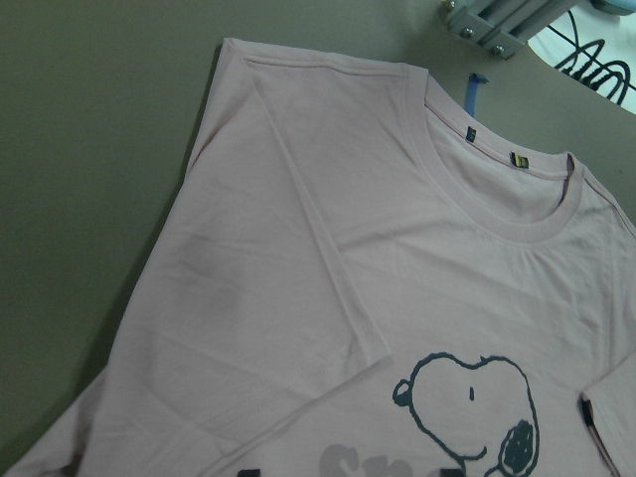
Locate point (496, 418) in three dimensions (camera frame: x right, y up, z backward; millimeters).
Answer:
(118, -118, -306)

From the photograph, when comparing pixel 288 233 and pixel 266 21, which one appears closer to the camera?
pixel 288 233

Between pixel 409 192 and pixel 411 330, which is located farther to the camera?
pixel 409 192

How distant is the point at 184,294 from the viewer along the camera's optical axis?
9.45 inches

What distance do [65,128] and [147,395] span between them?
14.2 centimetres

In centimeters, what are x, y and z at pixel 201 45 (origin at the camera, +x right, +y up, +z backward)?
(-7.2, 12.0, -28.3)

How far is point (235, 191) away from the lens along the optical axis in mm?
267

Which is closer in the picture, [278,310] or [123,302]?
[123,302]

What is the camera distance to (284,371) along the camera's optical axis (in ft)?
0.828

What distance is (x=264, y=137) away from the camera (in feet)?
0.935

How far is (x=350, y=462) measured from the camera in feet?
0.843

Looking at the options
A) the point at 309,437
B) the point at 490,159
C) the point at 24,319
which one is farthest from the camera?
the point at 490,159

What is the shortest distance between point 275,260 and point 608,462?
290mm

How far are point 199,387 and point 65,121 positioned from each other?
0.153 m

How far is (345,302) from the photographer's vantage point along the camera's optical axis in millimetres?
280

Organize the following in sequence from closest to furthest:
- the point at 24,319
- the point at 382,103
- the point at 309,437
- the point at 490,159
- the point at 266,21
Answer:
the point at 24,319, the point at 309,437, the point at 266,21, the point at 382,103, the point at 490,159

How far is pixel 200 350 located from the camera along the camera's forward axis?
0.235 m

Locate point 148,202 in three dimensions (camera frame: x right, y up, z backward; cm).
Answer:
(-9.1, 2.1, -24.7)

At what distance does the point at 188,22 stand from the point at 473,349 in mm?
279

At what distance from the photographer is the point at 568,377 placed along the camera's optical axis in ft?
1.125

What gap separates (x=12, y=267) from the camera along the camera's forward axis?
0.214 m

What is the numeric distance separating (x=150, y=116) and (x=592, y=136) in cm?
39.0

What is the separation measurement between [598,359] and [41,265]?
38.7cm
